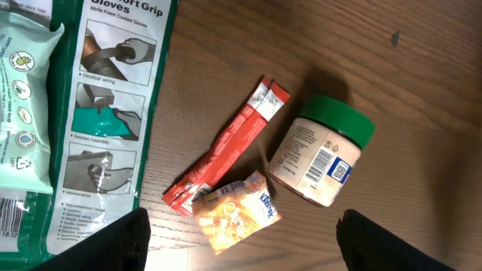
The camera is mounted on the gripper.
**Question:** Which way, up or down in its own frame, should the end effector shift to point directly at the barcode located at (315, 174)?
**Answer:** down

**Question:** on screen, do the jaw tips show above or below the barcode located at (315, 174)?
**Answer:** below

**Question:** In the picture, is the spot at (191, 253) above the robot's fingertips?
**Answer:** no

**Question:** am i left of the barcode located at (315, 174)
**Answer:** yes

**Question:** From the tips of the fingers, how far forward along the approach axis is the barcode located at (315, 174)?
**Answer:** 0.095 meters

